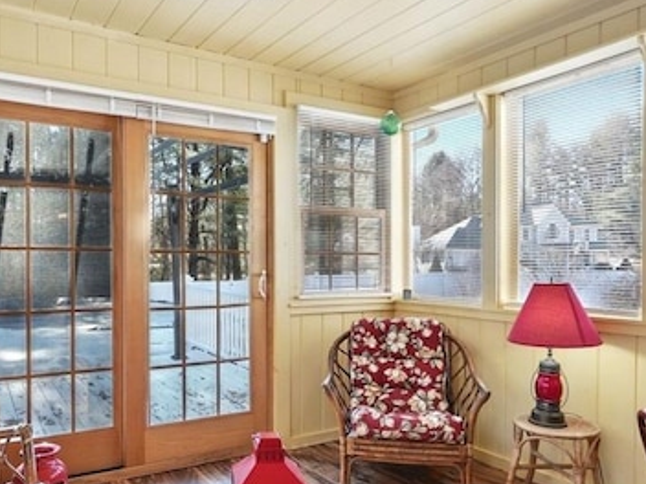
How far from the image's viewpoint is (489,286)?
348cm

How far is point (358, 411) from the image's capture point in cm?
299

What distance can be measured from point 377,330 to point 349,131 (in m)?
1.47

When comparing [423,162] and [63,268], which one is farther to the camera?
[423,162]

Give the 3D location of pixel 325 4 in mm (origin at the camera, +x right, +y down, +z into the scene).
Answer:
(3, -1177, 2861)

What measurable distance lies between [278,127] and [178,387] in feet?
5.81

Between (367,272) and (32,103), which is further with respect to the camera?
(367,272)

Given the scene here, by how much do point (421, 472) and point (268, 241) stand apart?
66.7 inches

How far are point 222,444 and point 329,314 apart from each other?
112cm

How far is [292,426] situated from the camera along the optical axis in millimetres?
3666

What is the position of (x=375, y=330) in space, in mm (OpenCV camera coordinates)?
(316, 559, 3482)

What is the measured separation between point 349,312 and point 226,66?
1820mm

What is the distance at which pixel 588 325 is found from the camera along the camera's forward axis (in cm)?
267

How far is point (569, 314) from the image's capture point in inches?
105

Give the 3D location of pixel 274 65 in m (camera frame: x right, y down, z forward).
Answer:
(-0.33, -1.14, 3.67)

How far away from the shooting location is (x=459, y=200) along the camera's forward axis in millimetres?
3754

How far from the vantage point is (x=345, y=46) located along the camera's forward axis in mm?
3413

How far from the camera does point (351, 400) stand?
327 centimetres

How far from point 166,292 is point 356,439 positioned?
1.38 m

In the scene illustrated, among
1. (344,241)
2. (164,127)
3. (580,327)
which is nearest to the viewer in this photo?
(580,327)

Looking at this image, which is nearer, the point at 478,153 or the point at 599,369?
the point at 599,369

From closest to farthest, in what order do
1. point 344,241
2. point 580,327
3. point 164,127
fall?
1. point 580,327
2. point 164,127
3. point 344,241

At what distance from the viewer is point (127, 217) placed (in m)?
3.07
